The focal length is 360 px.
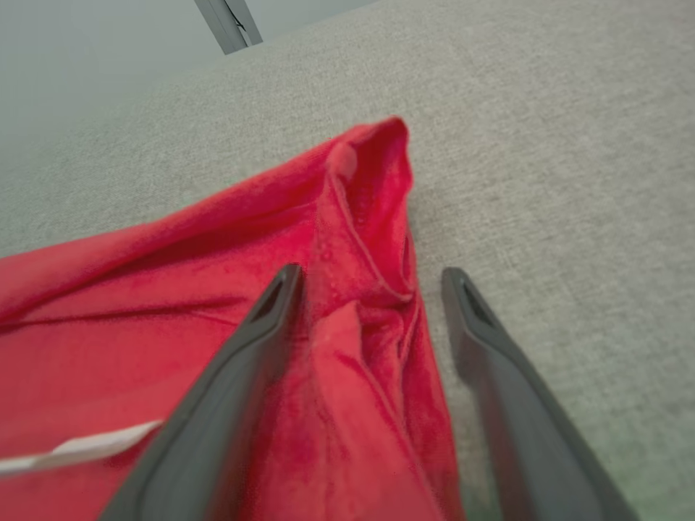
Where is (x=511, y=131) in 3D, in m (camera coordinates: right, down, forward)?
(0.059, -0.047, 0.121)

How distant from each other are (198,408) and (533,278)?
0.271ft

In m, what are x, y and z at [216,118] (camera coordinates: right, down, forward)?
(-0.068, -0.075, 0.188)

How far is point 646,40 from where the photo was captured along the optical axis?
13.1cm

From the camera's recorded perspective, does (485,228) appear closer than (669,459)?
No

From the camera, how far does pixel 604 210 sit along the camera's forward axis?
9.4 centimetres

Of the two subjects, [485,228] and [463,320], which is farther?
[485,228]

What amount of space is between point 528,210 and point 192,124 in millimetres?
174

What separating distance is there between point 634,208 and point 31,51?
0.75m

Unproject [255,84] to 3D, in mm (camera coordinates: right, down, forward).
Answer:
(-53, -101, 204)

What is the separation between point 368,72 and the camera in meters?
0.17

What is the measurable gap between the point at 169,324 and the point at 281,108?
11.6 centimetres

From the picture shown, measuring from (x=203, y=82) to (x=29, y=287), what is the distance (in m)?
0.17

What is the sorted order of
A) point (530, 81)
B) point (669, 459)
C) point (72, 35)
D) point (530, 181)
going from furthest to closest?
point (72, 35), point (530, 81), point (530, 181), point (669, 459)

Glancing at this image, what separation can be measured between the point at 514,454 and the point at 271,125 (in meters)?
0.16

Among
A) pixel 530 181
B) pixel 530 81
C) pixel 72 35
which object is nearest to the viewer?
pixel 530 181

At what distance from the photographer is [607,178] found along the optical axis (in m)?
0.10

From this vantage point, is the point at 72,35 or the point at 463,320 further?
the point at 72,35

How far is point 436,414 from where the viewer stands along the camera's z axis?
7.9cm

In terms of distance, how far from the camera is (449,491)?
7.0 cm

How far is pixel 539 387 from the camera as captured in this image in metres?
0.07

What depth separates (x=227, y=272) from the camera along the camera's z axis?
11.6 cm

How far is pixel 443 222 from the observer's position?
0.11 meters
